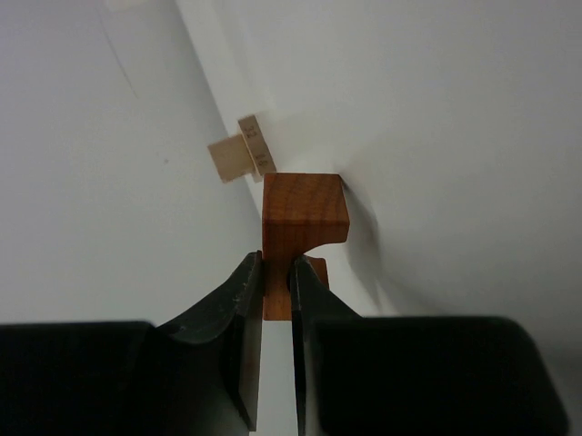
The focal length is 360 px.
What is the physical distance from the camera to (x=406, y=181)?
0.293 ft

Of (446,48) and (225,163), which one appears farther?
(225,163)

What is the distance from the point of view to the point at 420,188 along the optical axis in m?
0.084

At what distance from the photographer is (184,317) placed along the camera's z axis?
0.082 meters

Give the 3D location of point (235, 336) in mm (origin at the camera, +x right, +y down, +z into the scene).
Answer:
(-12, 24, 71)

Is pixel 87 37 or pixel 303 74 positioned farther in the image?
pixel 87 37

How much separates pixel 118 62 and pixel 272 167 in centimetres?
57.9

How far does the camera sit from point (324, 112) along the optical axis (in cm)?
12.6

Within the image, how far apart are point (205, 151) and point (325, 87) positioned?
2.112ft

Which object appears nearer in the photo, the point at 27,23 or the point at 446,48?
the point at 446,48

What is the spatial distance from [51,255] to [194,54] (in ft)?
1.594

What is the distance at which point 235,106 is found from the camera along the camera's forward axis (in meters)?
0.383

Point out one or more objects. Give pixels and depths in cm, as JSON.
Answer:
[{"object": "reddish-brown arch block", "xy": [305, 212], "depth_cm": 12.3}]

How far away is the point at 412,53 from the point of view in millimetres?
67

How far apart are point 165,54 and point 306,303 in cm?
74.3

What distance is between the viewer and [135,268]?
2.363 ft

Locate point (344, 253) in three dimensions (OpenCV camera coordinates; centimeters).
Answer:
(2.5, 1.8, 18.1)

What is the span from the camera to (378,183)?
106 millimetres
